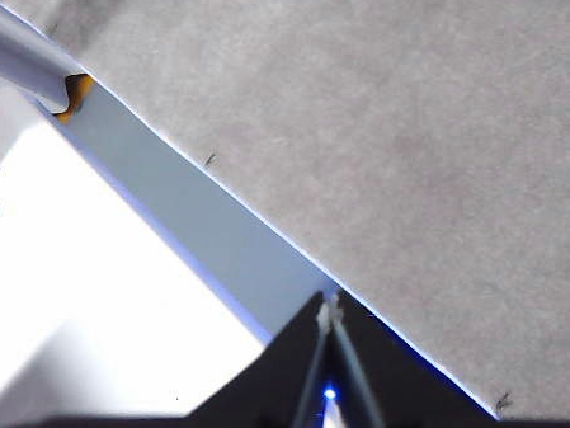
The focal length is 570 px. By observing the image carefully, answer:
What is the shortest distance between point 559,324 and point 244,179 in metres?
0.190

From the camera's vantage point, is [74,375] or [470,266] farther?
[74,375]

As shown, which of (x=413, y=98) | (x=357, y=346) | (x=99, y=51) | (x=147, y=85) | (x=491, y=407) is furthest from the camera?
(x=99, y=51)

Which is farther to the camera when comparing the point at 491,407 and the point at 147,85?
the point at 147,85

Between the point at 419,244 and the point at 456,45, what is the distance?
0.360 ft

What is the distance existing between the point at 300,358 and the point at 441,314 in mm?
185

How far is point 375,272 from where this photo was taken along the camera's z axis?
28.9 centimetres

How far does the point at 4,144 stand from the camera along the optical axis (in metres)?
0.478

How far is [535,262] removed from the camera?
0.251 meters

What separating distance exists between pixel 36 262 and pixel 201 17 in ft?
0.675

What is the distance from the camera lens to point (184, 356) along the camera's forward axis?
33.5 centimetres

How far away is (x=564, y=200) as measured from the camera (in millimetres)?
251

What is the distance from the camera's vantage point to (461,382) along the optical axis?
0.834 feet

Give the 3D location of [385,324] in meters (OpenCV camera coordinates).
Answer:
(0.049, 0.054, 0.279)

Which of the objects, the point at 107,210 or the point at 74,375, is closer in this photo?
the point at 74,375

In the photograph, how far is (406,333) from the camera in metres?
0.273

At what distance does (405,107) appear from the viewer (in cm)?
30.4

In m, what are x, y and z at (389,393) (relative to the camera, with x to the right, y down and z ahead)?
(0.016, 0.027, 0.086)

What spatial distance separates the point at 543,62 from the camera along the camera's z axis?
271mm

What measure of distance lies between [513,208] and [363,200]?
7.7cm

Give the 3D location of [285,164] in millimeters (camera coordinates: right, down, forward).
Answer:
(0, -29, 334)

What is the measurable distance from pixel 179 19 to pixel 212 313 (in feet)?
0.701

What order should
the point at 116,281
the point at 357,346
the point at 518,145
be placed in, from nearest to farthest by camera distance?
1. the point at 357,346
2. the point at 518,145
3. the point at 116,281
